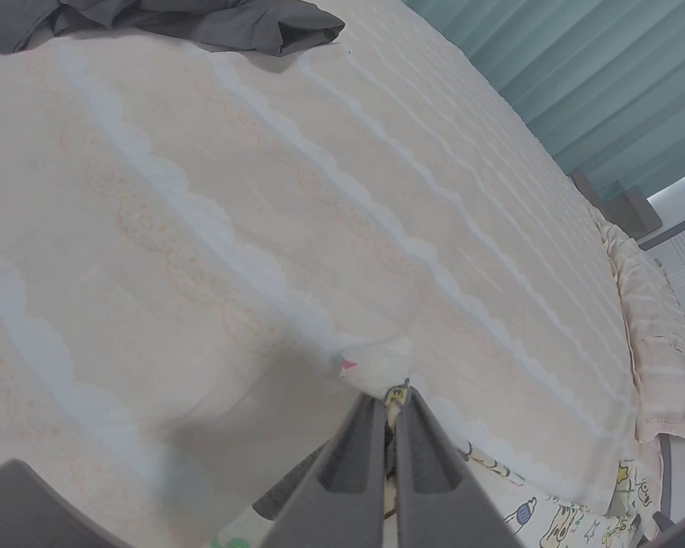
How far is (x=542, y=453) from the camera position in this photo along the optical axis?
0.469 feet

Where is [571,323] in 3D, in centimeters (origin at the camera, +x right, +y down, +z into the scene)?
(25.7, 6.4, 24.2)

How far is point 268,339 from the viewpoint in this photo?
10.3 centimetres

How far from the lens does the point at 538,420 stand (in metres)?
0.154

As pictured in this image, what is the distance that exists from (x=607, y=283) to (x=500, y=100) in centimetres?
62.2

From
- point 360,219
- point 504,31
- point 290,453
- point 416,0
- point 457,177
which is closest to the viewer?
point 290,453

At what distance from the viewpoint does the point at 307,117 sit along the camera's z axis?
16.1 cm

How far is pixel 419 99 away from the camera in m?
0.271

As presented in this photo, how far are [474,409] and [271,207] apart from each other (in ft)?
0.495

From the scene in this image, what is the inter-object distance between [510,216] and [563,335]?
0.144 metres

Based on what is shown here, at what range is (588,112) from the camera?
2.446 feet

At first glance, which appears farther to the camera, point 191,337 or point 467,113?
point 467,113

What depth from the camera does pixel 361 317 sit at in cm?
12.4

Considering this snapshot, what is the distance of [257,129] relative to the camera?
137 mm

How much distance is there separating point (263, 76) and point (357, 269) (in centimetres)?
14.7

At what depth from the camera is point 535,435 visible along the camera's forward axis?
0.147 meters

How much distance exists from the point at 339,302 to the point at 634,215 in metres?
1.565

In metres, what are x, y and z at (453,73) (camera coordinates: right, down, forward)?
(0.222, -0.425, 0.449)

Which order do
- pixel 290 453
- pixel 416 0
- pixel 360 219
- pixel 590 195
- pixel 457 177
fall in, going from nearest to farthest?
pixel 290 453, pixel 360 219, pixel 457 177, pixel 416 0, pixel 590 195

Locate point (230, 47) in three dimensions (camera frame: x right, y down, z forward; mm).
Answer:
(-83, -151, 145)

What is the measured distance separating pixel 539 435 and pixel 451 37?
1.338 m

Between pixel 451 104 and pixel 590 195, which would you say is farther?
pixel 590 195

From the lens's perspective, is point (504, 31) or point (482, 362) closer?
point (482, 362)
